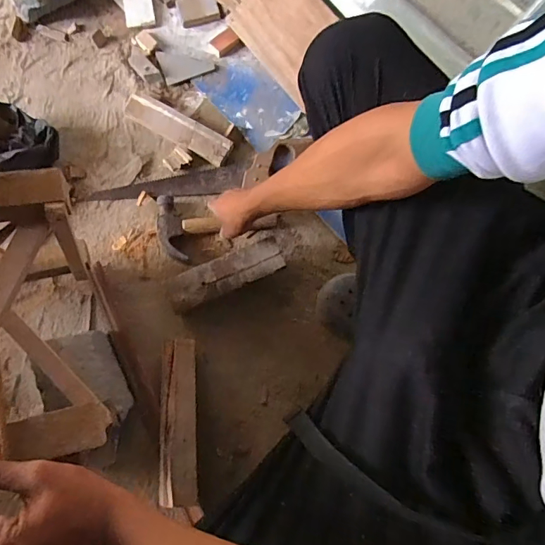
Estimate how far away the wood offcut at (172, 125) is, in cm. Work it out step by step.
Opposite edges: (127, 101), (227, 155)
True size ≈ 21.6 cm
Size in pixels = √((227 − 127)² + (155 − 101)²) = 114 px
Focal length ≈ 420 px
Depth = focal length × true size ÷ size in pixels = 420 × 21.6 ÷ 114 = 79.6 cm
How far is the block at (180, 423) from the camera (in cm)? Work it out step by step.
Opposite edges: (178, 338), (178, 507)
True size ≈ 25.9 cm
Size in pixels = 507 − 338 = 169 px
Depth = focal length × true size ÷ size in pixels = 420 × 25.9 ÷ 169 = 64.4 cm
